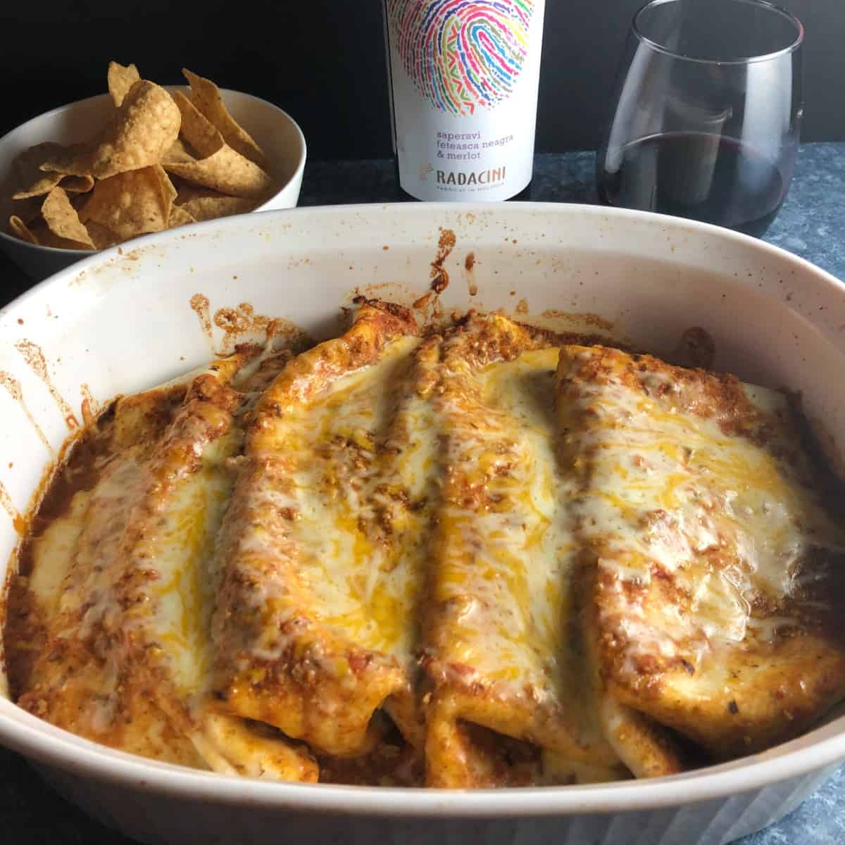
How far is the red wine in glass near <696, 181> from where the picture was taken (m)?
It's roughly 0.686 m from the lens.
